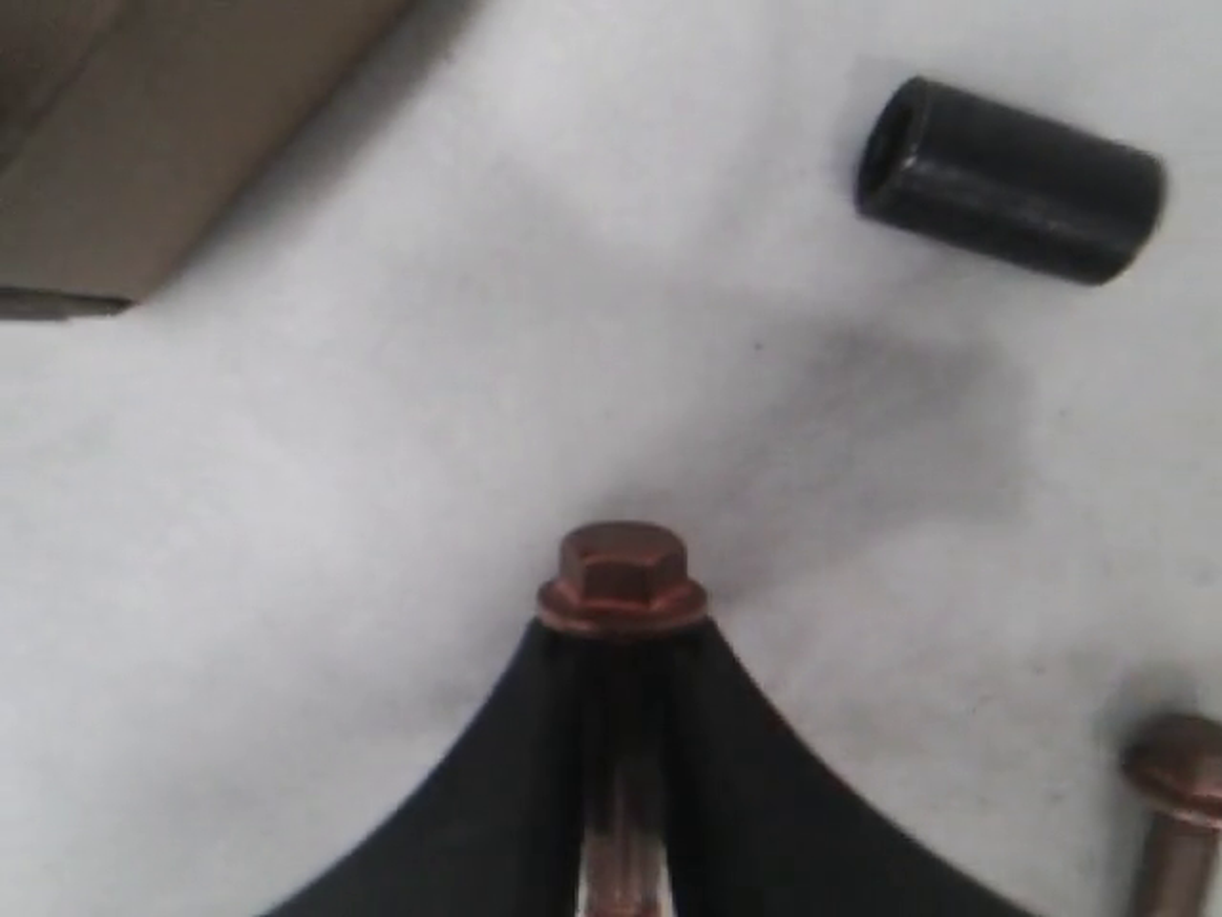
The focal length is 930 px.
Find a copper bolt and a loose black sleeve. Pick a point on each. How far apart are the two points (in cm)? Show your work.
Copper bolt: pixel (623, 579), depth ~ 11.3 cm
Loose black sleeve: pixel (1011, 151), depth ~ 12.1 cm
Offset across the image ~ 7.3 cm
Depth offset = 12.1 - 11.3 = 0.8 cm
Straight-line distance = sqrt(offset across the image**2 + depth offset**2) = sqrt(7.3**2 + 0.8**2) = 7.3 cm
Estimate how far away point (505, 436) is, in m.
0.135
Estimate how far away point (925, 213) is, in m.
0.123
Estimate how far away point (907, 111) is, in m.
0.124
